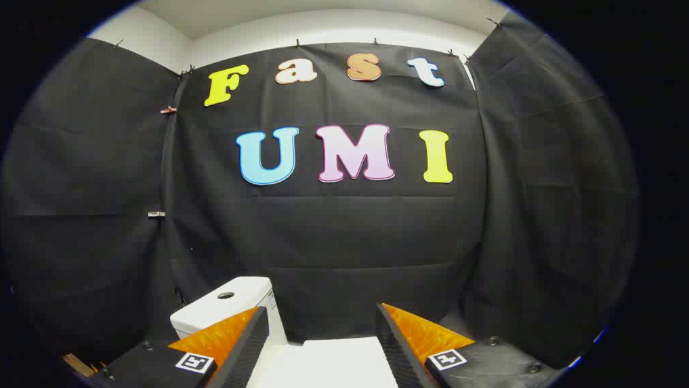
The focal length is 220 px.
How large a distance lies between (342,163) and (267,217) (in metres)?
0.427

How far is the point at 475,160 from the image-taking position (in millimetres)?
1022

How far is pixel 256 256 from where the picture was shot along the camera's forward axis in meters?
0.891

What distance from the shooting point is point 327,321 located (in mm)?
882

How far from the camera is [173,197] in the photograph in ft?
3.060

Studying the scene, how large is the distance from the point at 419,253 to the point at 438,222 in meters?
0.185

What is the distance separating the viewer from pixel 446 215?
96.8 centimetres

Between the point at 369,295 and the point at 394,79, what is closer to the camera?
the point at 369,295

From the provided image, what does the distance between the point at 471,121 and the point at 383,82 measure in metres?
0.553

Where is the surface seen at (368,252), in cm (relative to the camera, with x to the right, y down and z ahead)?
(10.6, 28.6, 92.1)

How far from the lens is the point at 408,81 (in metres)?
1.116

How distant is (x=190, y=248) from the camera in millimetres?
906

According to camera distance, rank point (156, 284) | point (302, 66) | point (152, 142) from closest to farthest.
1. point (156, 284)
2. point (152, 142)
3. point (302, 66)

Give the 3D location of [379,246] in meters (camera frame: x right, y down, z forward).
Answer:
(0.156, 0.256, 0.927)

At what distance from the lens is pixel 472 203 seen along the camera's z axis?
987mm

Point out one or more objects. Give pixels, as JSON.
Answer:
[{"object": "toilet lid", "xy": [340, 369]}]

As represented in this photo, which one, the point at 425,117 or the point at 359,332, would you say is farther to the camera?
the point at 425,117

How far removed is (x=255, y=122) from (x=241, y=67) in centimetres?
63.7
